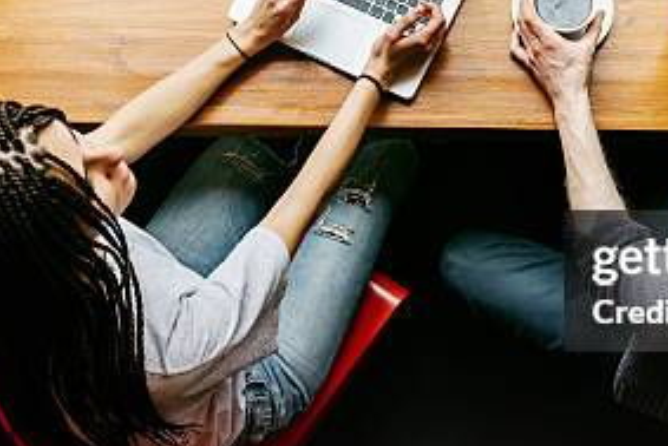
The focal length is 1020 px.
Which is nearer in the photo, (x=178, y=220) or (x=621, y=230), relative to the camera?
(x=621, y=230)

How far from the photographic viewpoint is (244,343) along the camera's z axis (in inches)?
54.2

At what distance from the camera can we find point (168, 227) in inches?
67.7

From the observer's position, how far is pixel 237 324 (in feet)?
4.46

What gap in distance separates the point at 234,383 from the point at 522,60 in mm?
621

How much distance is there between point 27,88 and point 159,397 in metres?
0.54

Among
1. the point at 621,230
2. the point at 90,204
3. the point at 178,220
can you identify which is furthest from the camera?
the point at 178,220

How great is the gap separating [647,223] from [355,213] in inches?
18.9

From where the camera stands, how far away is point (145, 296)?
133 cm

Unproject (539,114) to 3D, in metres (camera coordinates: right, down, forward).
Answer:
(0.30, -0.16, 1.47)

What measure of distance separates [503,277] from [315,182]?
0.42 m

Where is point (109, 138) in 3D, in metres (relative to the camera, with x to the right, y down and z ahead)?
(-0.32, -0.12, 1.50)

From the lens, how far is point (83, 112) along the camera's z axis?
155 centimetres

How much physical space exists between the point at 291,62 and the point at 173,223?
0.36 metres

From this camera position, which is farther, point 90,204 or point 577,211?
point 577,211

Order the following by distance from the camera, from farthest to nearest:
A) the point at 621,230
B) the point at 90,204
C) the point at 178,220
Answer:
the point at 178,220
the point at 621,230
the point at 90,204

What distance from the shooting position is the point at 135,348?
1280mm

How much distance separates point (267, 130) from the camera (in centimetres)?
154

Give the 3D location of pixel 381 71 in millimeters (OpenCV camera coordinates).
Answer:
(69, -221, 1483)

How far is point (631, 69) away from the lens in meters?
1.49

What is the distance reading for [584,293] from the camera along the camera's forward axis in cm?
161

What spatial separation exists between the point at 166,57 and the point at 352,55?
285 millimetres

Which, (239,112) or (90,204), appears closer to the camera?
(90,204)
